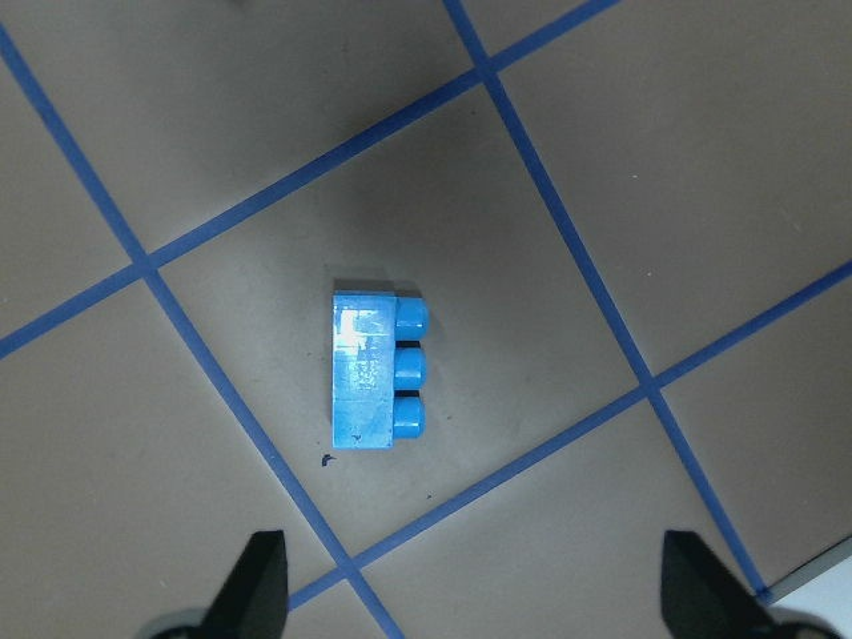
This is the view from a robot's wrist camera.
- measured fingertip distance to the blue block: 21.6 centimetres.
